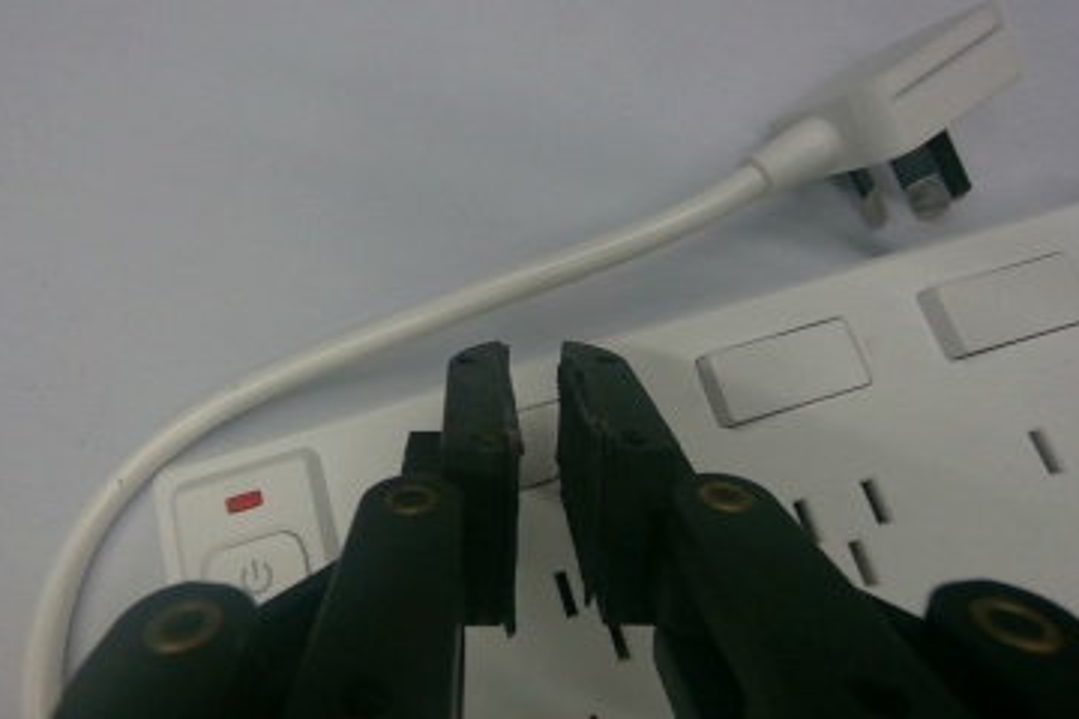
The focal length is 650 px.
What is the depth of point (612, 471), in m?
0.074
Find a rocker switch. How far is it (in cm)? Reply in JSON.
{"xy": [783, 369], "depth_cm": 12.0}
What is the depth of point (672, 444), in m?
0.073
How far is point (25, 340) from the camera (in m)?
0.162
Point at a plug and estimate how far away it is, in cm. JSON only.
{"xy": [897, 103], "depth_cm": 12.2}
